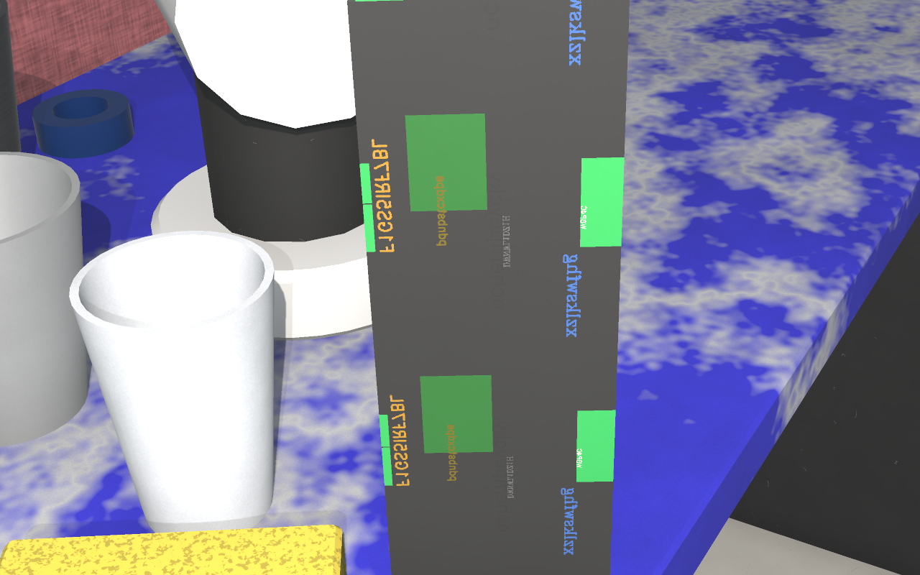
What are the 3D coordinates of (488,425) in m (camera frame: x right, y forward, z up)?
(0.009, 0.403, -0.041)

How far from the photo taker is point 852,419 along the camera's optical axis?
1.40 meters

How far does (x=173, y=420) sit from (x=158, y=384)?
15mm

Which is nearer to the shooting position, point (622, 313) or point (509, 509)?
point (509, 509)

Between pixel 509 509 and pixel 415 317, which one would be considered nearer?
pixel 415 317

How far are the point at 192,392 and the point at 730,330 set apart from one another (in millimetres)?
251

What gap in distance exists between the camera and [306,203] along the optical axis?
22.64 inches

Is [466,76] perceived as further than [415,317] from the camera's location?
No

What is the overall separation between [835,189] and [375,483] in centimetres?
31.9

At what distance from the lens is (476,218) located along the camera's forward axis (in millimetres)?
367

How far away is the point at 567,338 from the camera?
0.39 meters

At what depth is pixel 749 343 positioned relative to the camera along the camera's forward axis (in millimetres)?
567

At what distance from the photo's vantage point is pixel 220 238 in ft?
1.52

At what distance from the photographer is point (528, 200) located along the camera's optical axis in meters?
0.36

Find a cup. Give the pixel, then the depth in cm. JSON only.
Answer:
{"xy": [188, 374], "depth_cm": 42.4}

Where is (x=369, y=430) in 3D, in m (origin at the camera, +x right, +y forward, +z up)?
(-0.035, 0.523, -0.056)

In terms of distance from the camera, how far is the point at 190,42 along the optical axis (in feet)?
1.66

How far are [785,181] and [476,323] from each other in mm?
358
